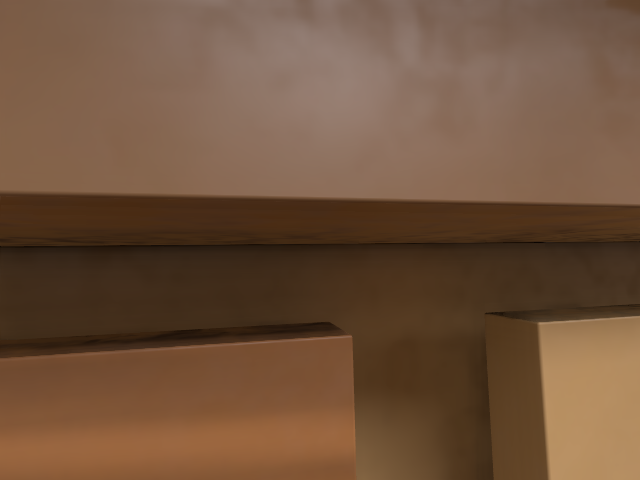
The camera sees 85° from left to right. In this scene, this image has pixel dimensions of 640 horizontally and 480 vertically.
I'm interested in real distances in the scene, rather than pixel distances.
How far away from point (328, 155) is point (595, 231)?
30.2cm

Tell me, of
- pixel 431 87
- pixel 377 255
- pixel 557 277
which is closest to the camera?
pixel 431 87

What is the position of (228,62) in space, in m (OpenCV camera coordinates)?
(-0.036, -0.070, 0.139)

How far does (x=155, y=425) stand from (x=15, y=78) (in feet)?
0.58

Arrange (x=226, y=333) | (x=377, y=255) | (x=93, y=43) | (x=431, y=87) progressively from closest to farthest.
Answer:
1. (x=93, y=43)
2. (x=431, y=87)
3. (x=226, y=333)
4. (x=377, y=255)

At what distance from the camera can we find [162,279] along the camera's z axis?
0.36 meters

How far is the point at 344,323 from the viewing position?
0.40 m

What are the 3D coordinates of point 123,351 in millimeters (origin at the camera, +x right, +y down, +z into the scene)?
(-109, 62, 195)

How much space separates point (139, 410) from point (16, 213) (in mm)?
118

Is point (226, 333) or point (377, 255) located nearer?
point (226, 333)

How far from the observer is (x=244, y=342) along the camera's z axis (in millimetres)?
210

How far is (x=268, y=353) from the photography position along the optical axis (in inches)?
8.32

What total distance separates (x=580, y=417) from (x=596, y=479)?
4.5cm

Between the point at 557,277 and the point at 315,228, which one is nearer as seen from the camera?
the point at 315,228

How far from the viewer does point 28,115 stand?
0.403ft

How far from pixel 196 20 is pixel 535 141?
160 mm

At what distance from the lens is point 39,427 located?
18.3 centimetres

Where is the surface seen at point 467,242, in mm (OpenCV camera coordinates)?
(184, 3, 438)

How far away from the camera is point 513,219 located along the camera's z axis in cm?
21.7

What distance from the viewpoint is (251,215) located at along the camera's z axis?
0.579 feet

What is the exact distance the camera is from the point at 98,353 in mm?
192

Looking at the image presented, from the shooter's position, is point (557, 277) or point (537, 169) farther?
point (557, 277)
